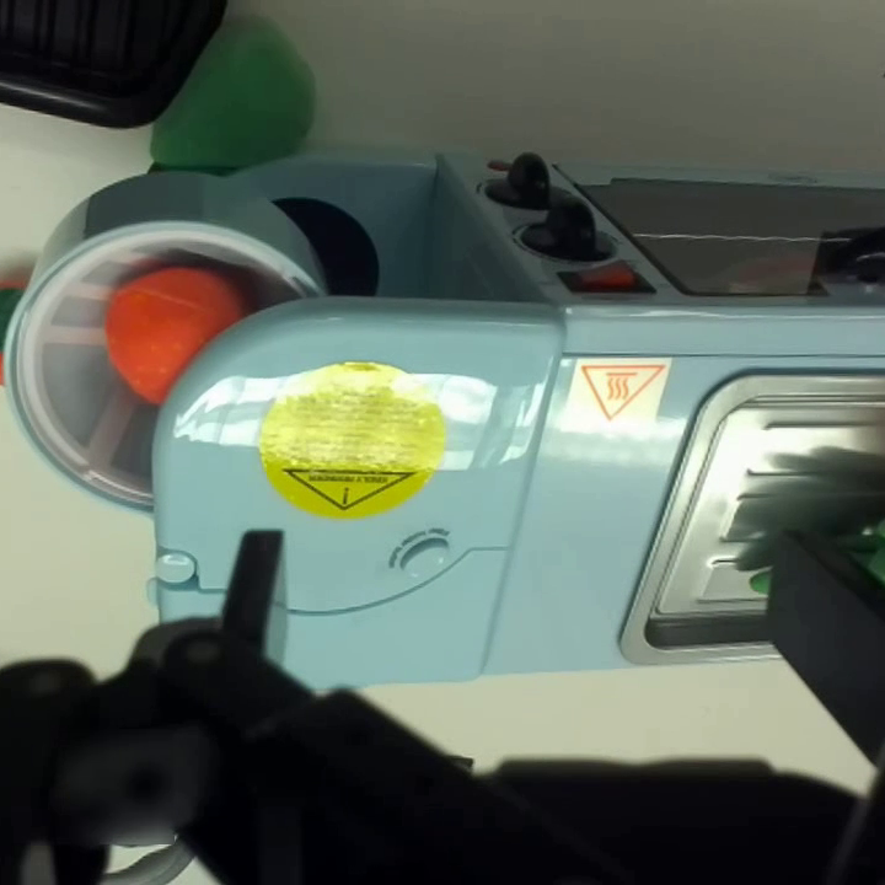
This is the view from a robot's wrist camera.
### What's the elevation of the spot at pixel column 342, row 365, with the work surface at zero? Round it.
It's 21 cm up.

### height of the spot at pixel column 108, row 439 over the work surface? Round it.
It's 17 cm up.

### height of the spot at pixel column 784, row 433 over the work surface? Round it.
Its height is 20 cm.

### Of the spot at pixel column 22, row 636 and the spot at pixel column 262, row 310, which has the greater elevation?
It's the spot at pixel column 262, row 310.

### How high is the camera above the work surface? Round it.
It's 46 cm up.

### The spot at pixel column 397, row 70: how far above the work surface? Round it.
Its height is 0 cm.

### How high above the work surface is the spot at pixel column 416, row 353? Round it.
Its height is 21 cm.

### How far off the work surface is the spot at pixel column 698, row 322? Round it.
It's 20 cm up.

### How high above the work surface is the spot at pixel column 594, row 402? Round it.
It's 20 cm up.

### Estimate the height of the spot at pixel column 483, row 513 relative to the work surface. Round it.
It's 21 cm up.

